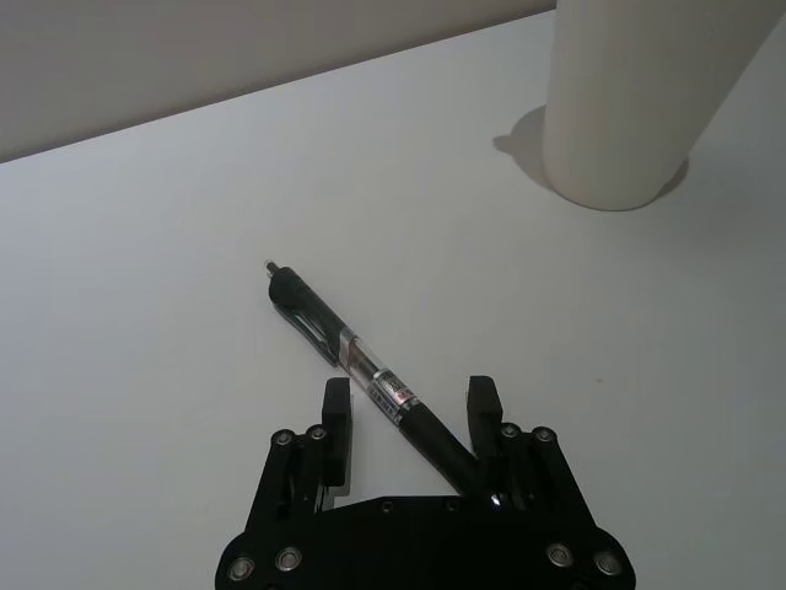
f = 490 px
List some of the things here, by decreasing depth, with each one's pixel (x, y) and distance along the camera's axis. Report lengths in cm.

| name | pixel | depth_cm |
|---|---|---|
| black pen | [290, 295] | 20.1 |
| white cylinder | [634, 85] | 17.7 |

